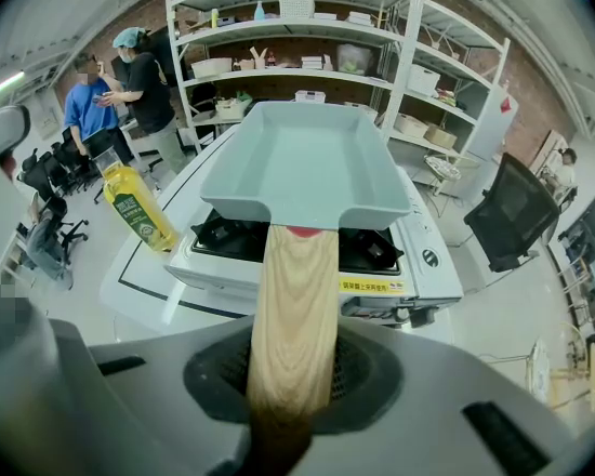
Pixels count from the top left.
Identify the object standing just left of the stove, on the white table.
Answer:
It is a bottle of yellow oil with a green label.
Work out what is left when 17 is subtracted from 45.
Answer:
28
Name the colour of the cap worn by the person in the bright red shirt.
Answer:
No shirt is bright red; one is blue, one black.
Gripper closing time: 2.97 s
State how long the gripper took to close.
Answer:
2.97 s
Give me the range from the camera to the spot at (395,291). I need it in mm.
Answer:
Along the camera's viewing axis, the spot at (395,291) is 139 mm out.
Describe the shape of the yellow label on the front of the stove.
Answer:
The label is a long, thin rectangle.
